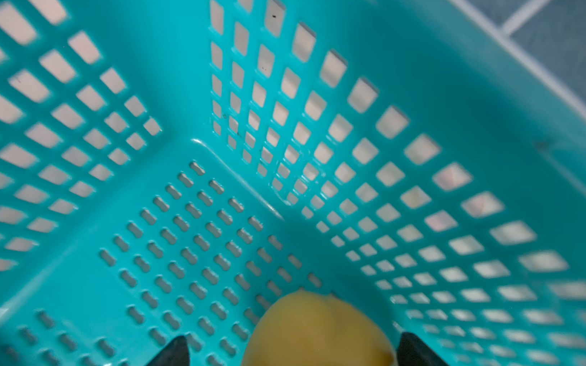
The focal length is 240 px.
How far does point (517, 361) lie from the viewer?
3.62 inches

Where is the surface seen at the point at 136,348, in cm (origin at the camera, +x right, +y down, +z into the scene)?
(-7.9, 7.8, 11.4)

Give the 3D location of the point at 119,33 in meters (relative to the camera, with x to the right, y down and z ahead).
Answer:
(-0.068, -0.054, 0.100)

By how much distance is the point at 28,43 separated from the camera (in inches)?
3.21

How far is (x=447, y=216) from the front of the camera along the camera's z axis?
7.3cm

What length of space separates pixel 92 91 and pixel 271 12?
8.3cm

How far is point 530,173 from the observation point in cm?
5.3

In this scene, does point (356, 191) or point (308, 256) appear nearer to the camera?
point (356, 191)

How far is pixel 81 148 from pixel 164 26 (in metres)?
0.062

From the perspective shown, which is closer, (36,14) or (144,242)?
(36,14)

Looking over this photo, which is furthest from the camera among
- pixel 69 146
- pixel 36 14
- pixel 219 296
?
pixel 219 296

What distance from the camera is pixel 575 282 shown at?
0.197 feet

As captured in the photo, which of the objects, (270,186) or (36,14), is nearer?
(36,14)

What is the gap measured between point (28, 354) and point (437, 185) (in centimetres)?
18.8

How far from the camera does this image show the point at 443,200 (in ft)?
0.233

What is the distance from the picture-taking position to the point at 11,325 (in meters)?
0.110

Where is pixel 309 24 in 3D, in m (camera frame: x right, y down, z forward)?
(0.004, -0.037, 0.065)

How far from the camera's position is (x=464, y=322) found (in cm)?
9.8

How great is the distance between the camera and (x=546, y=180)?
0.169 ft

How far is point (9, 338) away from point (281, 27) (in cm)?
17.6

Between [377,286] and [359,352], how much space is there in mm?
46

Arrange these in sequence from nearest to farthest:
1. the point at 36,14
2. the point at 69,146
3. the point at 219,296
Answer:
the point at 36,14 < the point at 69,146 < the point at 219,296

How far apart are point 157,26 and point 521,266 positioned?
14.8cm
